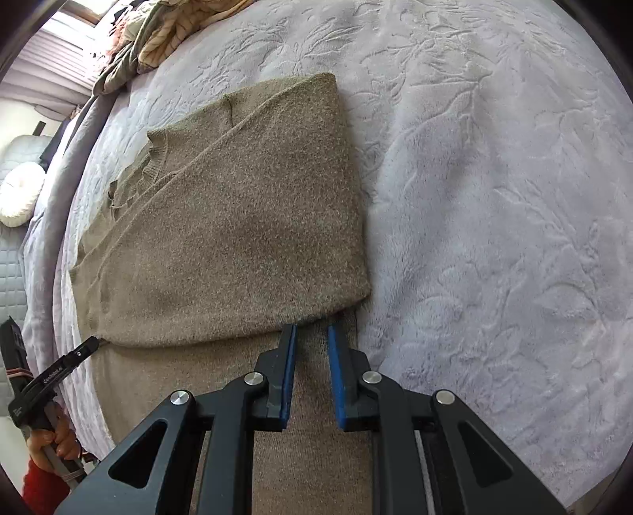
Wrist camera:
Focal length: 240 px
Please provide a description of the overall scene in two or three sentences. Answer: A brown knitted garment lies partly folded on a pale lilac-grey blanket with an embossed leafy pattern. Two black gripper jaws with blue inner edges extend over the garment from the bottom, while a hand with a red sleeve holds another black gripping device at the lower left. Other bunched fabrics and a round white object are visible towards the upper left.
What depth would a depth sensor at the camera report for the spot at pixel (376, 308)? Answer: 11.9 cm.
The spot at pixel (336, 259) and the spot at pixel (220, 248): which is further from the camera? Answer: The spot at pixel (220, 248).
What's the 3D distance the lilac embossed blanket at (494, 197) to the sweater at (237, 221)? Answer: 15.2 cm.
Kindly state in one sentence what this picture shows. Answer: The picture shows a brown knitted garment being handled with black gripping devices on a pale, embossed blanket.
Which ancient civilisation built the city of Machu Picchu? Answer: The Inca civilisation
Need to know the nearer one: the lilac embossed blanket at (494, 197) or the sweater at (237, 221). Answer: The lilac embossed blanket.
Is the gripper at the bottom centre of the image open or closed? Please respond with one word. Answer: Open
